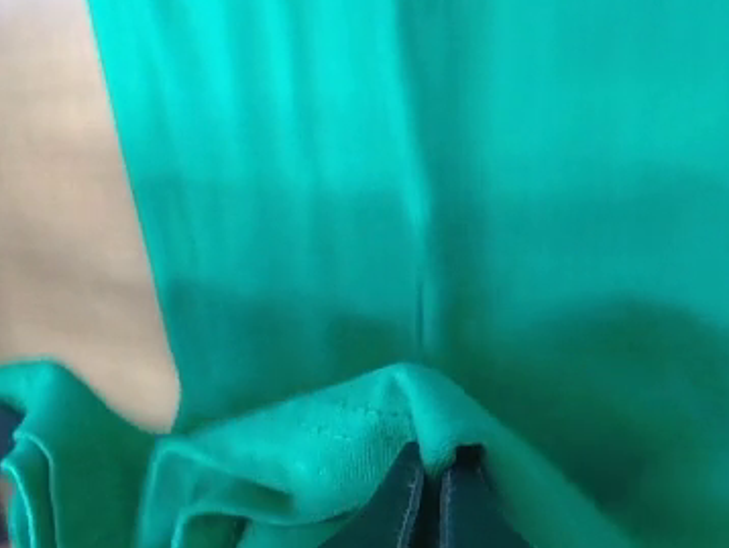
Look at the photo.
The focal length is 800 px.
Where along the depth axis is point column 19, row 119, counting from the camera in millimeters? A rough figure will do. 334 mm
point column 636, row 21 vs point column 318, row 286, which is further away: point column 318, row 286
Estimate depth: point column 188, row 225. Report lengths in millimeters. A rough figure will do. 284 mm
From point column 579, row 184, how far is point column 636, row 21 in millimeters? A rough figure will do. 36 mm
